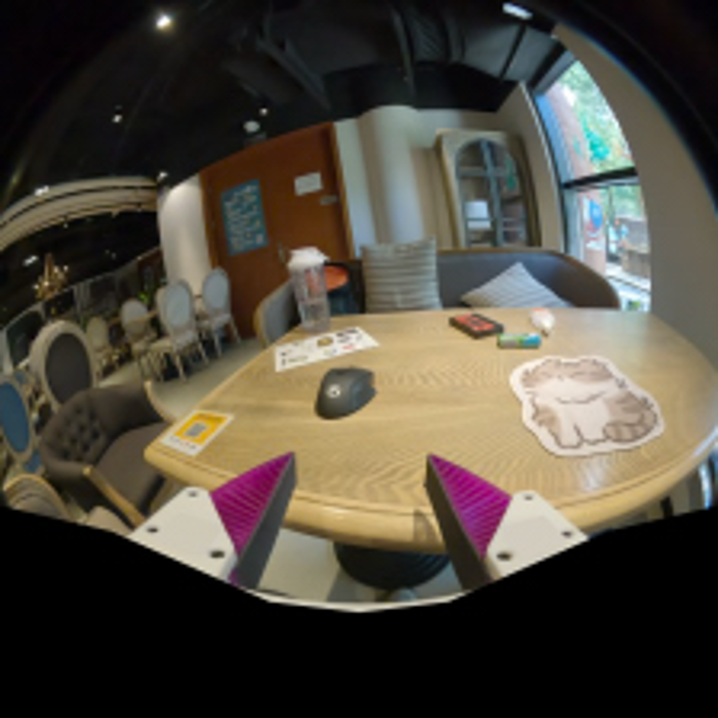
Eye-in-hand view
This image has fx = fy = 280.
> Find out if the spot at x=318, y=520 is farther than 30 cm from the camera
no
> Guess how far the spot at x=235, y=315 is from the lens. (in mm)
about 3652 mm
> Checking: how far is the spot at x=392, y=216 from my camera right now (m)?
about 2.582 m
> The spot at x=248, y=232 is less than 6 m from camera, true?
yes
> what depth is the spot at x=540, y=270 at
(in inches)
about 53.5 in
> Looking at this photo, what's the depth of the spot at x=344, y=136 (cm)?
about 231.1 cm
